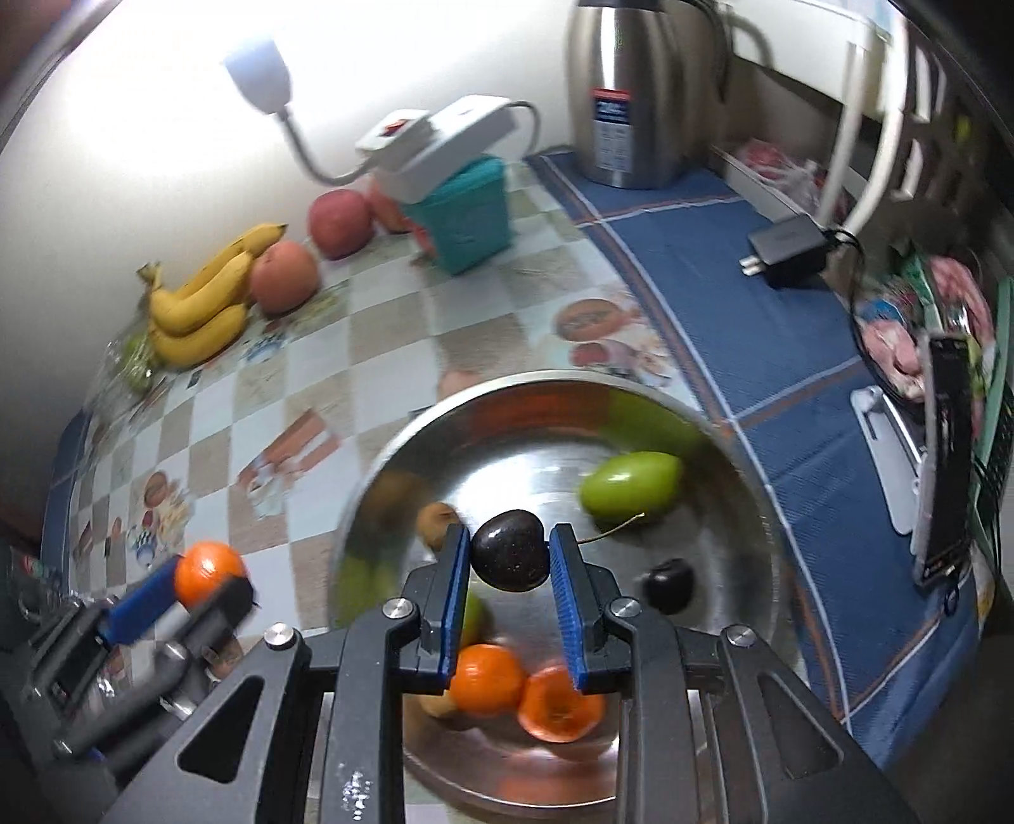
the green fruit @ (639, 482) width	3.0 cm
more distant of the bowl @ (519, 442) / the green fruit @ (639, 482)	the bowl
